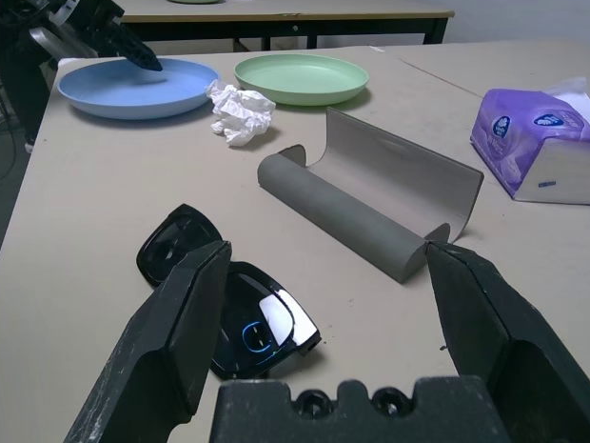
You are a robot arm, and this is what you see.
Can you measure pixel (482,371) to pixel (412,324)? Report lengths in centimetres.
Around 13.3 cm.

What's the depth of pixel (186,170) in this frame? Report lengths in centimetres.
Roughly 33.5 cm from the viewpoint.

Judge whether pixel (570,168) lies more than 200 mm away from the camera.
Yes.

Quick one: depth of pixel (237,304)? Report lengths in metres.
I'd say 0.204 m.

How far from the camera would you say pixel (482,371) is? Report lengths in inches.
Roughly 3.4 in.

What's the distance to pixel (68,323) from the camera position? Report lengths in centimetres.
Depth: 19.6 cm.

